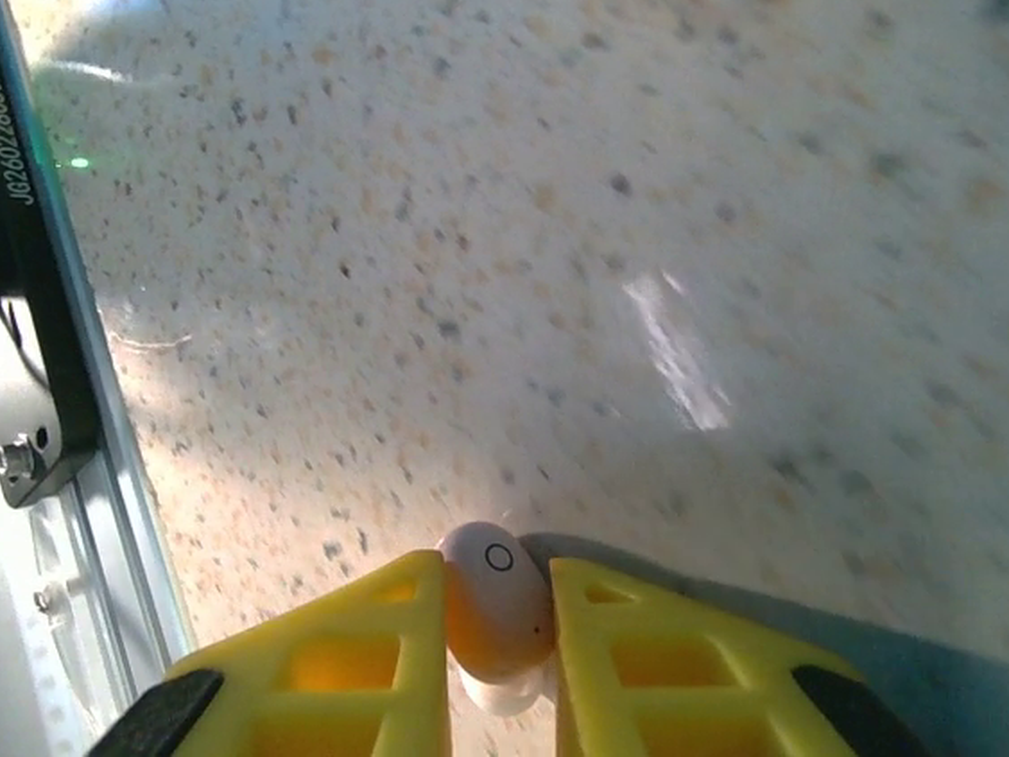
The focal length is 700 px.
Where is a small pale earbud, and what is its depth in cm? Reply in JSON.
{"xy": [491, 605], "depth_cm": 9.0}
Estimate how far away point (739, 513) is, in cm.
8.0
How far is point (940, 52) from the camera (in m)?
0.063
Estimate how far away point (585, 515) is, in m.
0.093
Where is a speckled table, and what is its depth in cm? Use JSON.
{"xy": [671, 255], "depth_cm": 8.2}
